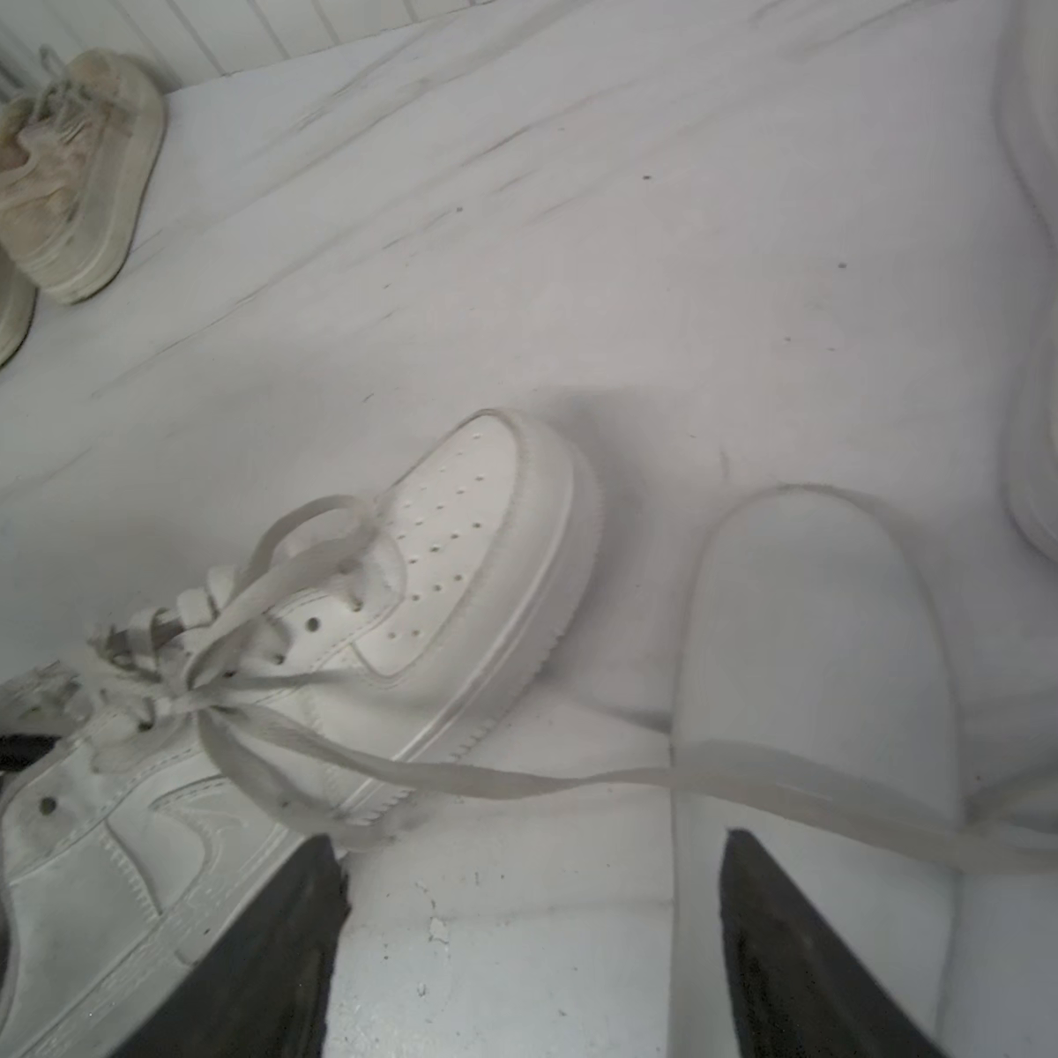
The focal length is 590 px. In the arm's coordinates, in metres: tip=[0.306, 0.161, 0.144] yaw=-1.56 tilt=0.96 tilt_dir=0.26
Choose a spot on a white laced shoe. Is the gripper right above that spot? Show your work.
White laced shoe: pixel (376, 641)
Spot straight below the gripper: (655, 851)
Error right in the picture ≈ -0.068 m
Error up in the picture ≈ 0.055 m
Picture right, in the arm's axes = (cos(yaw), sin(yaw)) = (cos(-1.56), sin(-1.56)) = (0.011, -1.000)
Picture up, in the arm's axes = (-sin(yaw), cos(yaw)) = (1.000, 0.011)
Move = error right · picture right + error up · picture up = -0.068 · (0.011, -1.000) + 0.055 · (1.000, 0.011) = (0.054, 0.069) m
New position = tip + move = (0.306, 0.161) + (0.054, 0.069) = (0.360, 0.230) m
Distance to move = √(0.054² + 0.069²) = 0.088 m
Lined up (within 0.02 m)? 0.088 ≥ 0.02, so no
